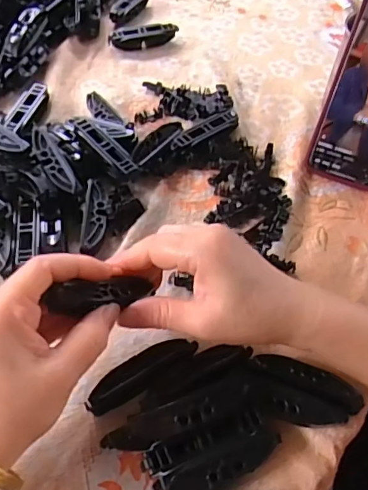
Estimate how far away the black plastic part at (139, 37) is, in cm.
52.3
